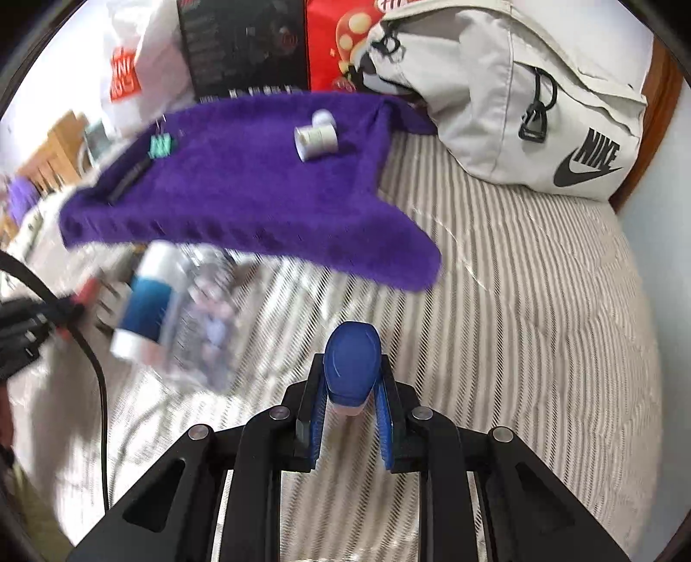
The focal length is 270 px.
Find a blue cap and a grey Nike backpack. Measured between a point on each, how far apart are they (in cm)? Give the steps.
Blue cap: at (353, 346), depth ≈ 9.6 cm
Grey Nike backpack: at (519, 114), depth ≈ 14.2 cm
Difference across the image ≈ 20.9 cm
Depth difference = 14.2 − 9.6 = 4.6 cm
Total distance = √(difference across the image² + depth difference²) = √(20.9² + 4.6²) = 21.4 cm
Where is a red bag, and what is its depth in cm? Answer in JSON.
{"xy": [329, 69], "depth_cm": 24.5}
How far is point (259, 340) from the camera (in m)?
0.141
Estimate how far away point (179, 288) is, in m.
0.136
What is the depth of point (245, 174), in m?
0.206
